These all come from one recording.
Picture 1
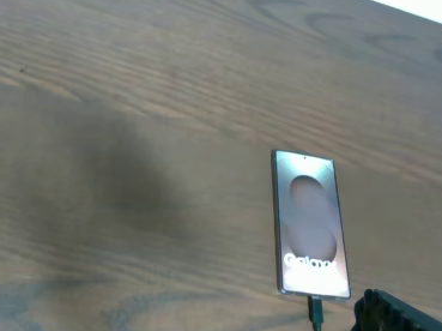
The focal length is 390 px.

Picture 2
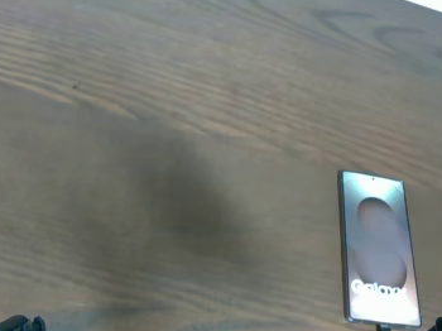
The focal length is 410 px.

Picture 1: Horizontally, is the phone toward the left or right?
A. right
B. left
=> A
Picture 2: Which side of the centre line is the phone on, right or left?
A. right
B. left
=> A
